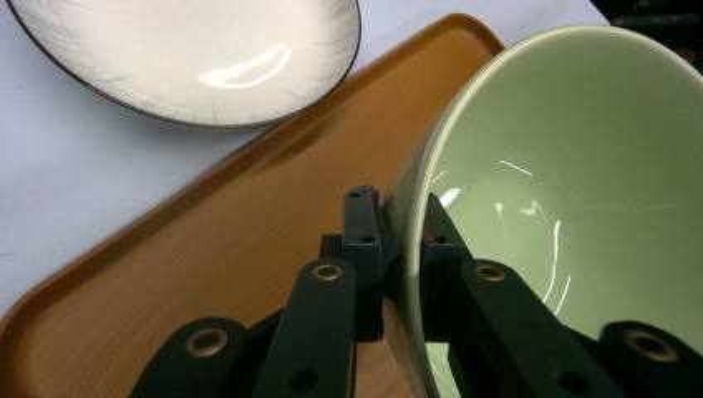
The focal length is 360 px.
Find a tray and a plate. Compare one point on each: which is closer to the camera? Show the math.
Tray: pixel (208, 259), depth ≈ 18.4 cm
Plate: pixel (213, 63), depth ≈ 21.4 cm
Depths: 18.4 < 21.4
Closer to the camera: tray
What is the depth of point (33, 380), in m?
0.146
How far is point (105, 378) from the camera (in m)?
0.155
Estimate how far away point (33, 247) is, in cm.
16.1
